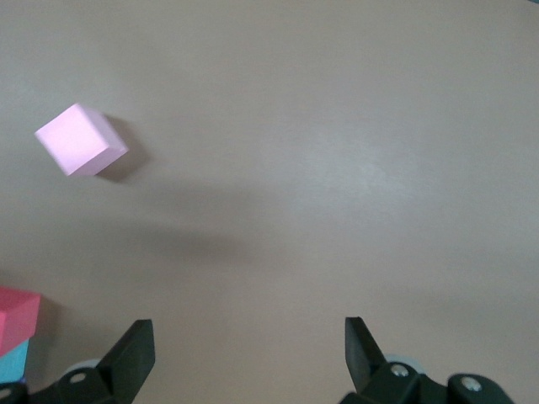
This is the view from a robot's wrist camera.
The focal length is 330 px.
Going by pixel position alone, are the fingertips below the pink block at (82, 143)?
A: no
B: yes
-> B: yes
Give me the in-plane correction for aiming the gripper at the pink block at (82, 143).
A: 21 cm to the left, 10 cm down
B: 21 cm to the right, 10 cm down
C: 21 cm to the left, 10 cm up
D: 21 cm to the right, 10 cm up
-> C: 21 cm to the left, 10 cm up
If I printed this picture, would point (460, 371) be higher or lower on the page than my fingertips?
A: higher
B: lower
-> B: lower
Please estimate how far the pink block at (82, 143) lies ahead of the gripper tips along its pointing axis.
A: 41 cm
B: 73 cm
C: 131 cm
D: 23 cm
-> D: 23 cm
